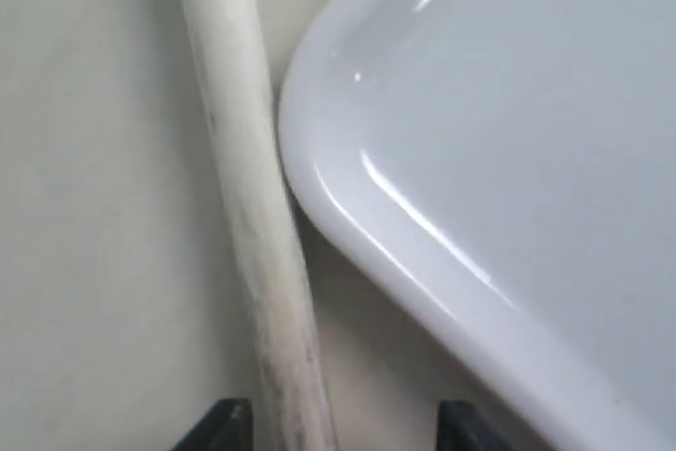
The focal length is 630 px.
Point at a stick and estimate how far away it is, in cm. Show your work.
Location: (274, 294)
Edges: (247, 299), (310, 287)
Size in pixels = √((310 - 247)² + (299 - 287)²) = 64 px
Actual size ≈ 1.3 cm
Depth = focal length × actual size / size in pixels = 630 × 1.3 / 64 = 12.8 cm
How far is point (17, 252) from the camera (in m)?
0.134
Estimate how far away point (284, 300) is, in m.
0.124
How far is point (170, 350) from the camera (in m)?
0.138
